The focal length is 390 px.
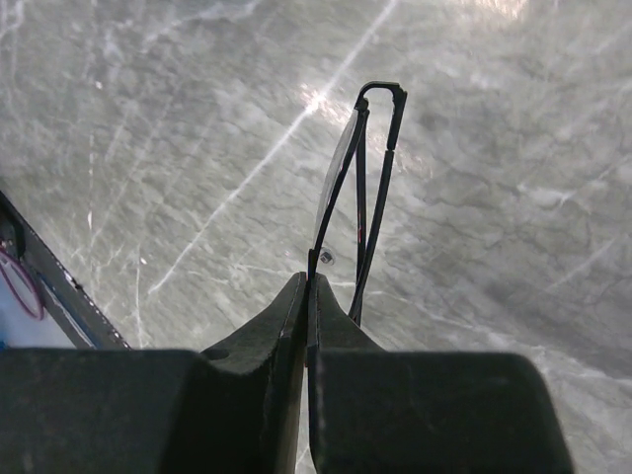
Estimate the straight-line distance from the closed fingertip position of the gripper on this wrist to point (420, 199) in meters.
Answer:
0.061

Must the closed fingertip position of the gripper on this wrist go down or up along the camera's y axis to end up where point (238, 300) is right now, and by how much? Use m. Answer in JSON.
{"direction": "down", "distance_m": 0.027}

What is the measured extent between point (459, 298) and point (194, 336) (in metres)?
0.233

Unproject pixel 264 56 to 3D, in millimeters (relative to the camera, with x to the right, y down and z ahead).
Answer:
(-30, -89, 193)

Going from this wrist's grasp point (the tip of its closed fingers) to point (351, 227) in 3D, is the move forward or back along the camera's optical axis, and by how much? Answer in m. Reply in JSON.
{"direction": "forward", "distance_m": 0.045}

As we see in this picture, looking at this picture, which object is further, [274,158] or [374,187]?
[274,158]

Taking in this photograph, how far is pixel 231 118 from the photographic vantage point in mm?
219

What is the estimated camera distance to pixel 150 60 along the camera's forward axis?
24.5cm

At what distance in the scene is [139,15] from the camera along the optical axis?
0.238 metres

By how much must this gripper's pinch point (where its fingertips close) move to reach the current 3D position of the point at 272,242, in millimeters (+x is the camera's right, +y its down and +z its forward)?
(-25, -14, 82)

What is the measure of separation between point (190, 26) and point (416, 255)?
0.580ft

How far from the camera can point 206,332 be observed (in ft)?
1.008

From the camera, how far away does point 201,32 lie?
21.2 cm

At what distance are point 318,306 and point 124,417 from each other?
0.251 ft

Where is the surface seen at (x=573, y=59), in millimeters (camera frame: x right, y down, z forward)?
(80, -56, 123)

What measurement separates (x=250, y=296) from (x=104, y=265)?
0.691 feet

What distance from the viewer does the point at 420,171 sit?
6.49 inches

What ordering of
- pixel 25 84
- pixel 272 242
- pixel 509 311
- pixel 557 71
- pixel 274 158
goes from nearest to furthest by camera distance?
pixel 557 71 → pixel 509 311 → pixel 274 158 → pixel 272 242 → pixel 25 84

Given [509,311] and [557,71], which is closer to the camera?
[557,71]

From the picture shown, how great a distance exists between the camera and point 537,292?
15.2 cm

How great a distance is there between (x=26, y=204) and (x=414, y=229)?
49.9 cm

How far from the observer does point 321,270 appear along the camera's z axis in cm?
21.5

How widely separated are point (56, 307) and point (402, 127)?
52.7 cm

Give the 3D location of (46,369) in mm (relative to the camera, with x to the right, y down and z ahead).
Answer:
(-24, 12, 33)

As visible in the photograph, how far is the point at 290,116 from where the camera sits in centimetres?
19.5

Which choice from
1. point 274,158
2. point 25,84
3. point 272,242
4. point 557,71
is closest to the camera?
point 557,71

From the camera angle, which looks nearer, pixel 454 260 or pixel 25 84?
pixel 454 260
